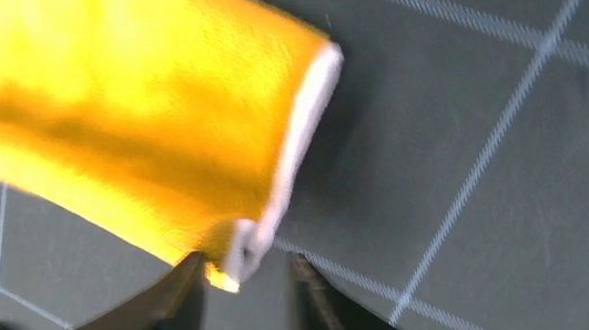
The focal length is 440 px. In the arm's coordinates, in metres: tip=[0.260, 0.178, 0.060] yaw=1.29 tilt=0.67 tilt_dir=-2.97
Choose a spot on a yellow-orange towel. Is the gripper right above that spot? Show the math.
Yellow-orange towel: at (91, 76)
Going straight down, the gripper lands at: (249, 256)
Gap right in the image ~ -0.073 m
Gap up in the image ~ 0.061 m
Image right, in the arm's axes = (cos(yaw), sin(yaw)) = (cos(1.29), sin(1.29)) = (0.277, 0.961)
Image up, in the arm's axes = (-sin(yaw), cos(yaw)) = (-0.961, 0.277)
Move = gap right * image right + gap up * image up = -0.073 * (0.277, 0.961) + 0.061 * (-0.961, 0.277) = (-0.079, -0.053) m
Target = tip + move = (0.260, 0.178) + (-0.079, -0.053) = (0.181, 0.125) m
Distance to move = sqrt((-0.079)**2 + (-0.053)**2) = 0.095 m
Lined up (within 0.02 m)? 0.095 >= 0.02, so no
